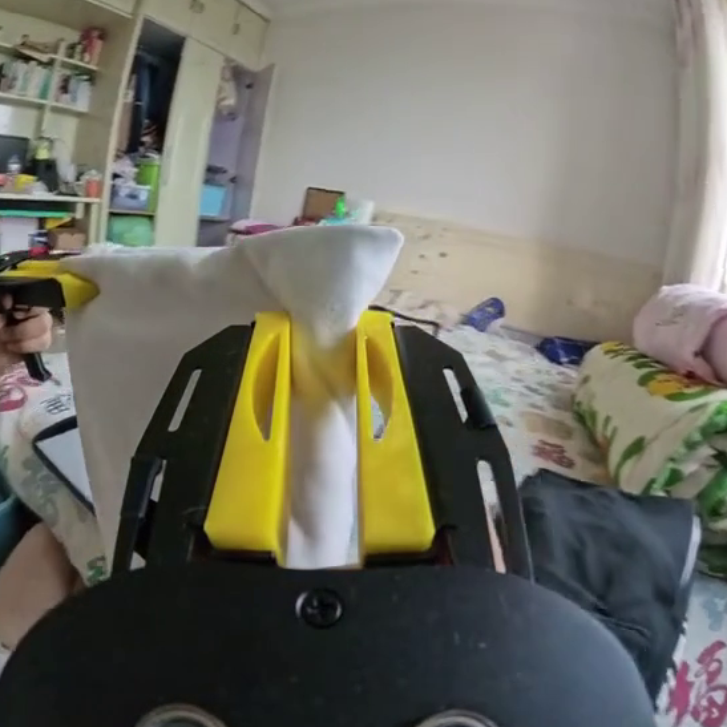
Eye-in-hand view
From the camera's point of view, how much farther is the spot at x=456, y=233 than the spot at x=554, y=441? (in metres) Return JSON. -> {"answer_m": 2.08}
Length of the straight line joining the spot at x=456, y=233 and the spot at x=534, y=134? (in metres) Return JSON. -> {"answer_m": 1.21}
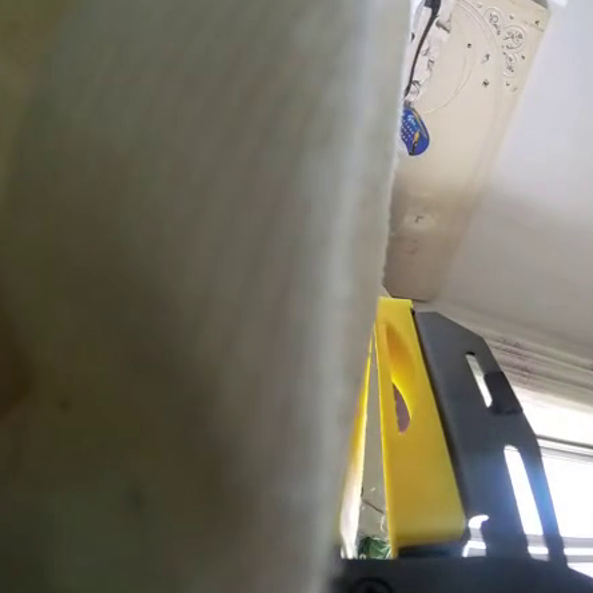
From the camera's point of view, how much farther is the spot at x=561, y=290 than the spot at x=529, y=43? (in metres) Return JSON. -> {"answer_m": 0.78}
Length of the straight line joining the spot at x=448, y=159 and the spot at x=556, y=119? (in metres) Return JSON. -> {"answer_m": 0.97}
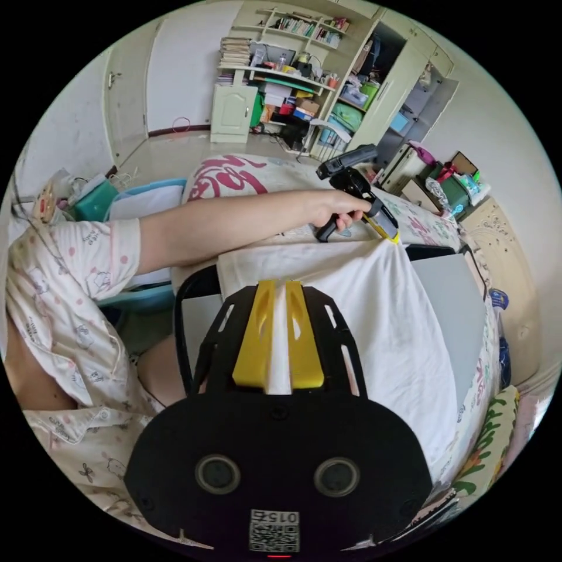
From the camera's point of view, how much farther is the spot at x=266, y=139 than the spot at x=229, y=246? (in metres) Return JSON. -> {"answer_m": 1.98}
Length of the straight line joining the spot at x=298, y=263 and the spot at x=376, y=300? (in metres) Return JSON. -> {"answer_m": 0.13}
